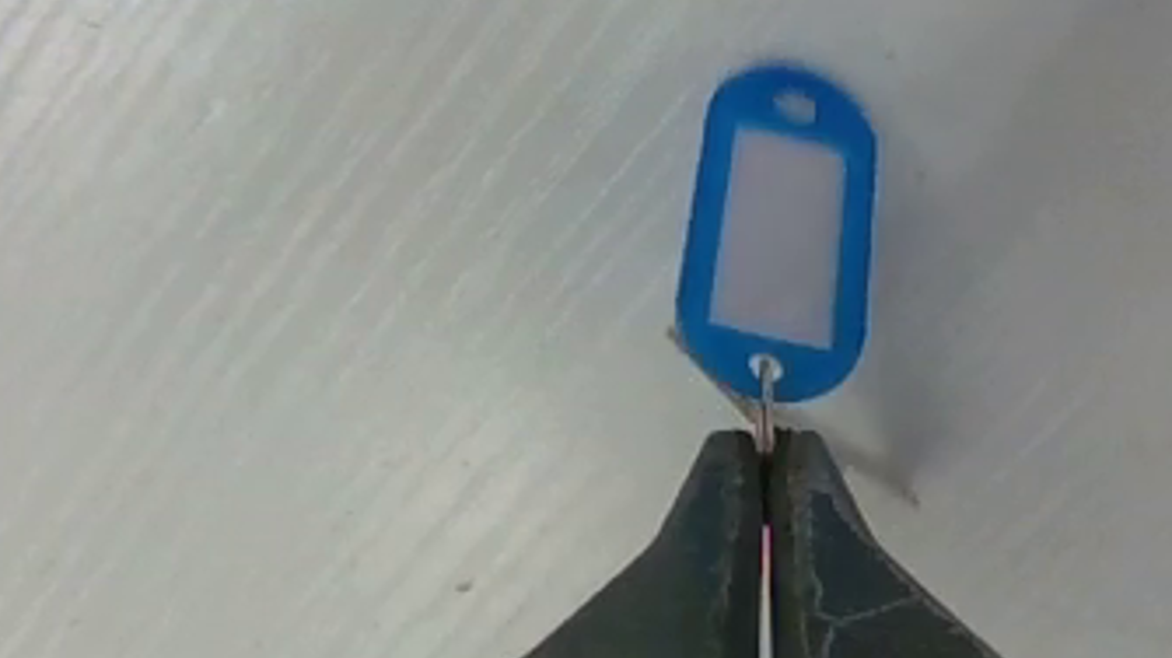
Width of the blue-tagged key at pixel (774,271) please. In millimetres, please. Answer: ~22 millimetres.
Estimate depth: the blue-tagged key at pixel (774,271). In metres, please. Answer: ~0.158 metres.
